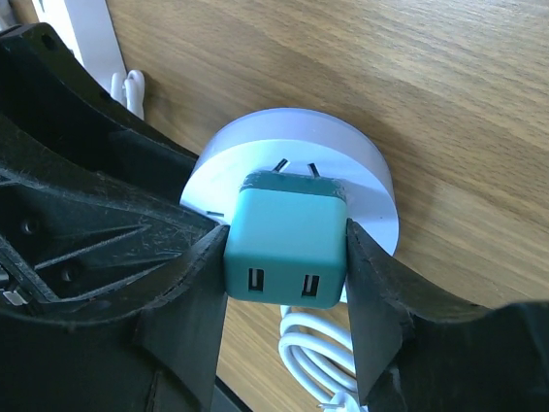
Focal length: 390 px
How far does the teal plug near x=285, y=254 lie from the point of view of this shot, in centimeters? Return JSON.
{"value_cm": 12.0}
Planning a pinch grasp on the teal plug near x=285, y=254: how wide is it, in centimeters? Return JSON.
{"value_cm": 3.9}
